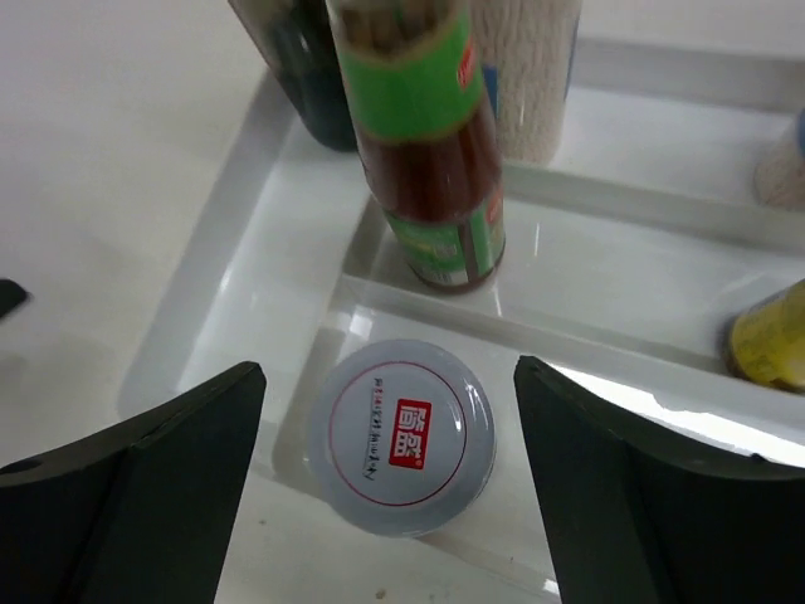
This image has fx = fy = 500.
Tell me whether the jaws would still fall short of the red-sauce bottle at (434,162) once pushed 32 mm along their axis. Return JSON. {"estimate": true}
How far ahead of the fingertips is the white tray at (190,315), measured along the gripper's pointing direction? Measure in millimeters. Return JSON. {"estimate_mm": 97}
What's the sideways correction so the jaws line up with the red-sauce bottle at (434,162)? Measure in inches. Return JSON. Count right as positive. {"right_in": 0.6}
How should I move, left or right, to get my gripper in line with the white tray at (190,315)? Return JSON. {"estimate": "left"}
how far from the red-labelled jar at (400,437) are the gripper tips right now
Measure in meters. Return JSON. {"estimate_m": 0.020}
